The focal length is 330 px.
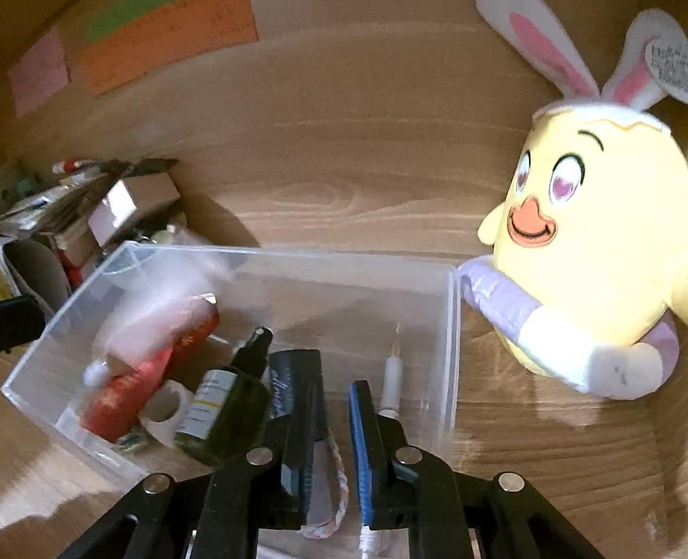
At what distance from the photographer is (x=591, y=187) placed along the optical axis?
4.85 inches

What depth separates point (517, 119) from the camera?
0.22 m

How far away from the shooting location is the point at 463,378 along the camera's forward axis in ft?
0.68

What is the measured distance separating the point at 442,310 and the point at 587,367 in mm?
94

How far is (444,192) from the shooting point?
273 mm

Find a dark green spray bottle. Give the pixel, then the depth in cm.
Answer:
[226,399], 15.6 cm

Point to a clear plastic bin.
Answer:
(453, 340)

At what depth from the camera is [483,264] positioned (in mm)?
190

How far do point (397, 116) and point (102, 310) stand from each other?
27.8 centimetres

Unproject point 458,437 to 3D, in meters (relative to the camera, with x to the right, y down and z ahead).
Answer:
(0.069, 0.092, 0.173)

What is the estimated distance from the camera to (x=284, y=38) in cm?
21.0

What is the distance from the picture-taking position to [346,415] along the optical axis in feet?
0.63

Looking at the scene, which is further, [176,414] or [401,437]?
[176,414]

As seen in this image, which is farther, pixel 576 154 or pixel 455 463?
pixel 455 463

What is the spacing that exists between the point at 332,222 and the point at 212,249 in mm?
130

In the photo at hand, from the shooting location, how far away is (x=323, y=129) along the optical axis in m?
0.26

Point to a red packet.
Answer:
[128, 388]

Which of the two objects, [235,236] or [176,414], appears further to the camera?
[235,236]

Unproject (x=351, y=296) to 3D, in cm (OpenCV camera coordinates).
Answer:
(0.5, 1.1, 21.0)

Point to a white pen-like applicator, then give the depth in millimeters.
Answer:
[392, 377], 202 millimeters

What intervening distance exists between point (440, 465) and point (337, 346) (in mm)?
165
